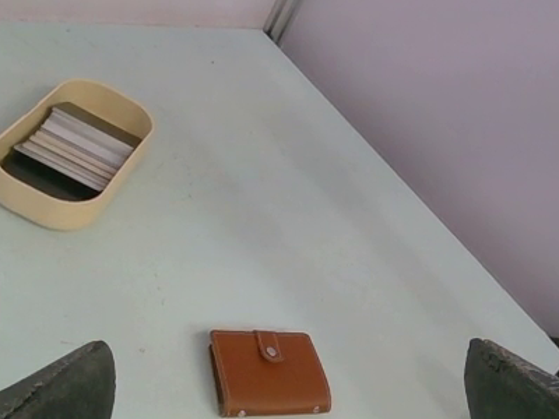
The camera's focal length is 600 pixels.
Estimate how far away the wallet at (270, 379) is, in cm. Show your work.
True span ≈ 7.7 cm
Edges: (268, 331), (272, 414)
Span in the image = √((272 − 268)² + (414 − 331)²) = 83 px
Distance = focal length × true span / span in the image = 600 × 7.7 / 83 = 55.7 cm
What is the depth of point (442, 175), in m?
0.920
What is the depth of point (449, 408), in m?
0.629
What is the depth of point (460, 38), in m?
0.845
